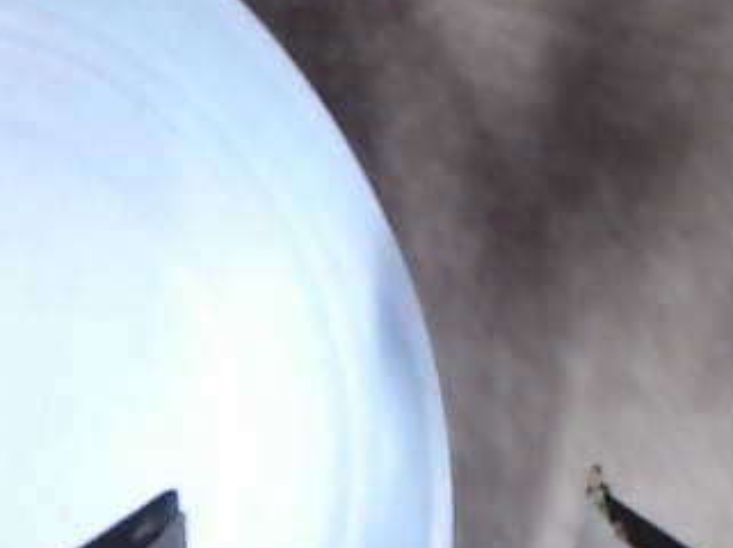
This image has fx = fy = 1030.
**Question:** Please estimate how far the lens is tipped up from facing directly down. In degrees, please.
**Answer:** Approximately 17°.

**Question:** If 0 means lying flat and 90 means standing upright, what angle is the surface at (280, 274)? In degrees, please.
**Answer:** Approximately 3°.

